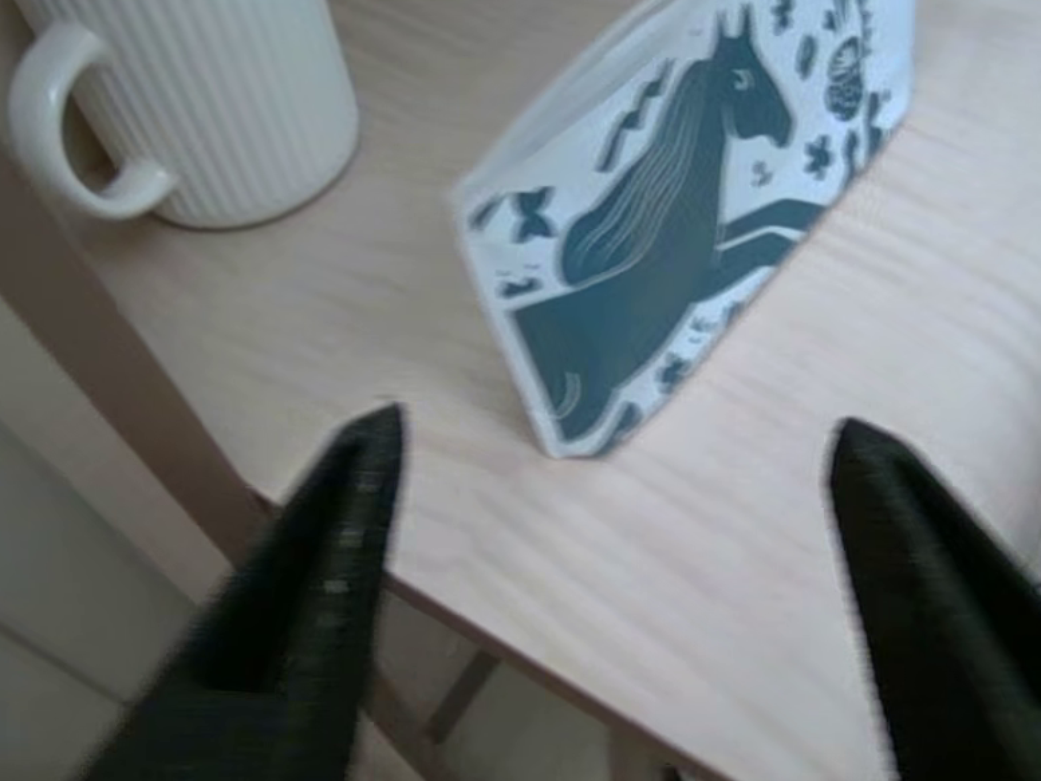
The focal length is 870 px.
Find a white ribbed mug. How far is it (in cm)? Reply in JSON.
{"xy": [197, 56], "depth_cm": 25.9}
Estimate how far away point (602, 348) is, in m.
0.23
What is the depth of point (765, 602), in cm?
23.0
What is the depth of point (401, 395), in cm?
27.1
